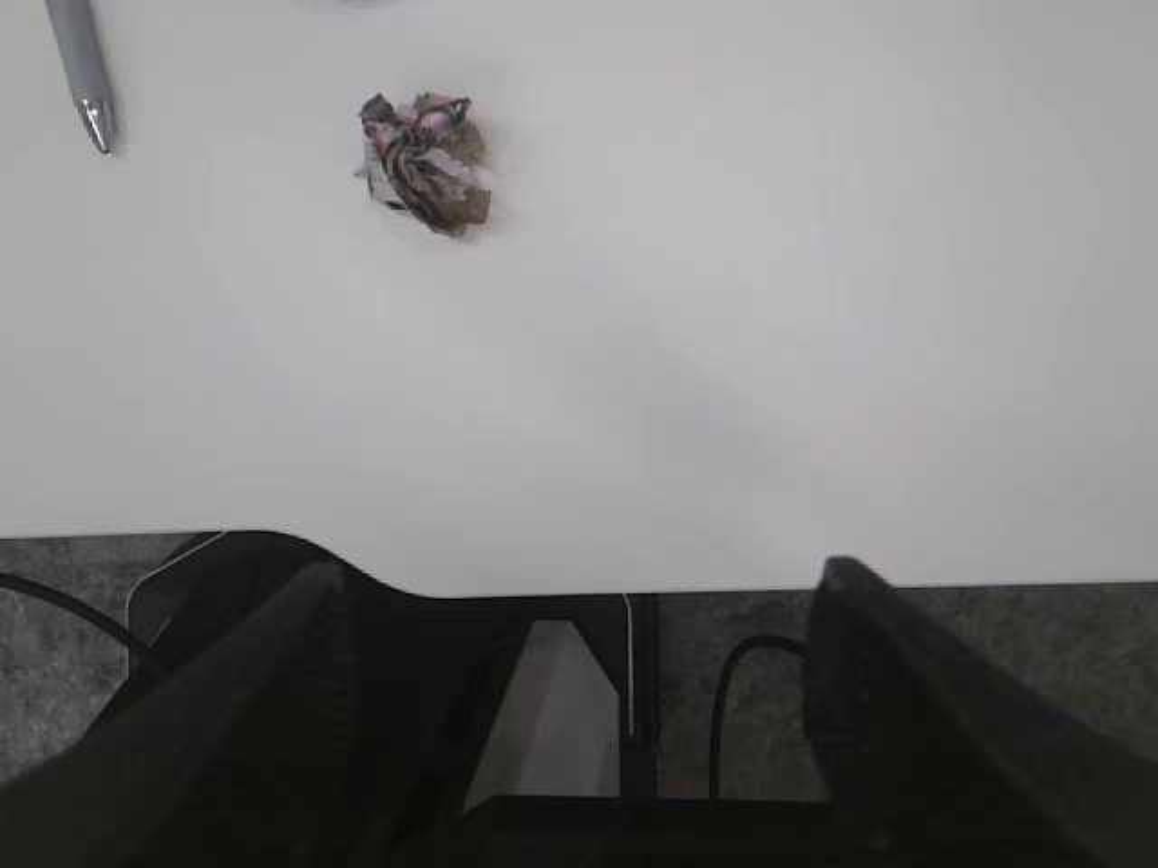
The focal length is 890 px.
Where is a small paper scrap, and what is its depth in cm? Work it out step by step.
Location: (424, 149)
Edge pixels: (424, 94), (424, 221)
Span in pixels = 221 − 94 = 127 px
Physical span ≈ 3.8 cm
Distance = focal length × physical span ÷ span in pixels = 890 × 3.8 ÷ 127 = 26.6 cm
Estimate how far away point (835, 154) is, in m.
0.277
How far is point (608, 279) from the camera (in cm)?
28.4
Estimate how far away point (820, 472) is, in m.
0.280
